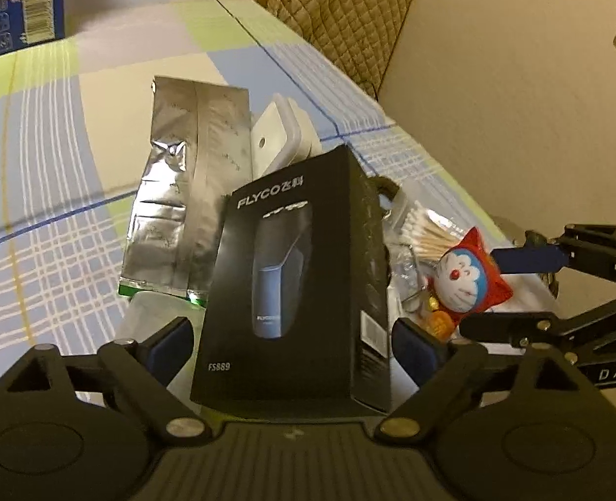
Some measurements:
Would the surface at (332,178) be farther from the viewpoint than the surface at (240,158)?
no
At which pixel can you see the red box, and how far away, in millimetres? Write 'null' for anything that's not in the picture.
null
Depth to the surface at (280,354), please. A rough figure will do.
137 mm
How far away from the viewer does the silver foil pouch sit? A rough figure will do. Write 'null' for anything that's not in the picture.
198 mm
